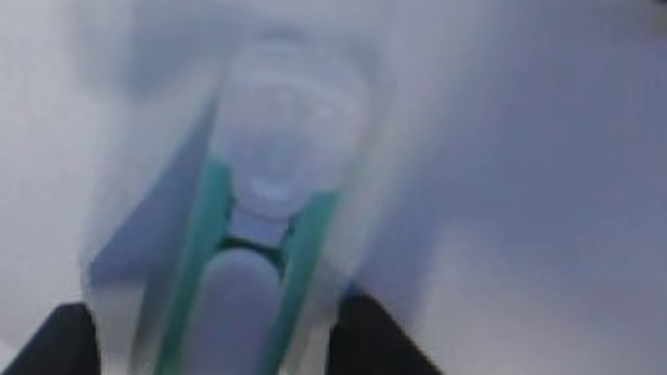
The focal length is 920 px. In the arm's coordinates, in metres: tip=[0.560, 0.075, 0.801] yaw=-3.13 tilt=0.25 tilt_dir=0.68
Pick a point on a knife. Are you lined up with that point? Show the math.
Knife: at (242, 284)
Spot straight below the gripper: (208, 327)
Offset right in the image ≈ 0.005 m
Offset up in the image ≈ 0.015 m
Image right, in the arm's axes = (cos(yaw), sin(yaw)) = (cos(-3.13), sin(-3.13)) = (-1.000, -0.012)
Image up, in the arm's axes = (-sin(yaw), cos(yaw)) = (0.012, -1.000)
Move = offset right × image right + offset up × image up = 0.005 × (-1.000, -0.012) + 0.015 × (0.012, -1.000) = (-0.005, -0.015) m
Target = tip + move = (0.560, 0.075) + (-0.005, -0.015) = (0.555, 0.060) m
Length of the move = √((-0.005)² + (-0.015)²) = 0.016 m
Lined up (within 0.02 m)? 0.016 < 0.02, so yes
